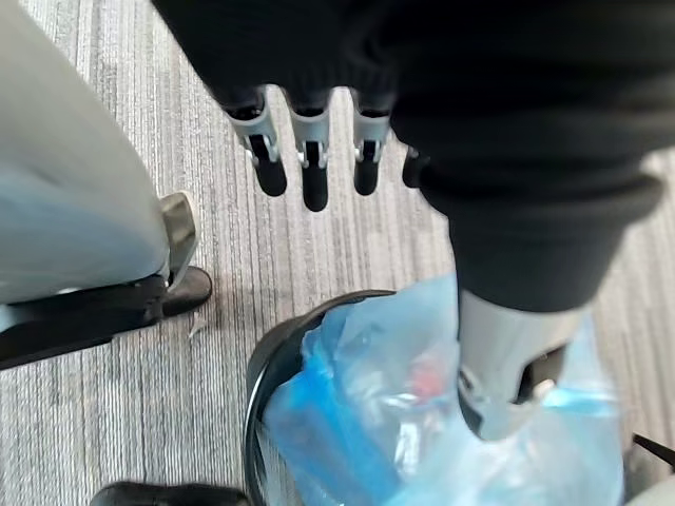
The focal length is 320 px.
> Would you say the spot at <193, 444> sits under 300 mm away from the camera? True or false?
False.
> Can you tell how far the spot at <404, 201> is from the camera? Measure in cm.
Around 58.1 cm.
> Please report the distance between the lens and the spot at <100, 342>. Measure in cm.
Around 16.0 cm.
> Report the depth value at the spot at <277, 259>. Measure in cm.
Around 49.9 cm.
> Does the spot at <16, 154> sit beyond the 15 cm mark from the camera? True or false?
False.
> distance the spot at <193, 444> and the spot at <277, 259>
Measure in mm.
Around 279 mm.
